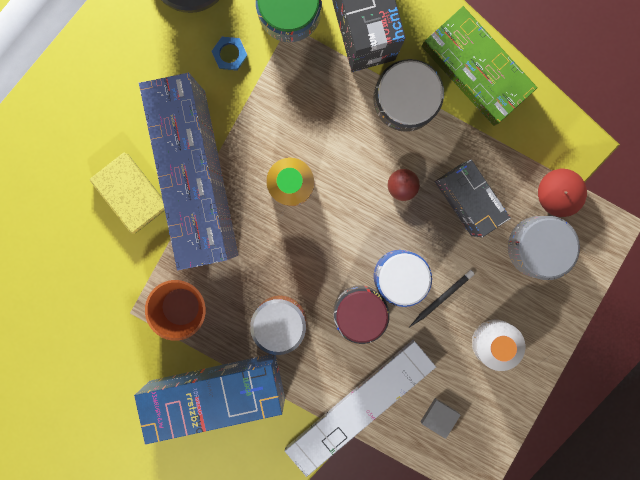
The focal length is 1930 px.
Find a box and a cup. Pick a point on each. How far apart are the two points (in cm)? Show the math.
Box: pixel (188, 171), depth ≈ 209.6 cm
Cup: pixel (175, 310), depth ≈ 239.2 cm
Difference across the image ≈ 16.6 cm
Depth difference = 239.2 − 209.6 = 29.6 cm
Straight-line distance = √(difference across the image² + depth difference²) = √(16.6² + 29.6²) = 33.9 cm
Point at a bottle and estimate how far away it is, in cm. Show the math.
Position in the image: (290, 181)
Edge pixels: (266, 182), (313, 182)
Size in pixels = 313 − 266 = 47 px
Physical size ≈ 5.5 cm
Distance = focal length × physical size / size in pixels = 1930 × 5.5 / 47 = 225.9 cm
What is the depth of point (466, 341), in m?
2.397
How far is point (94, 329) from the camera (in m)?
2.397
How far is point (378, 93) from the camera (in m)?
2.281
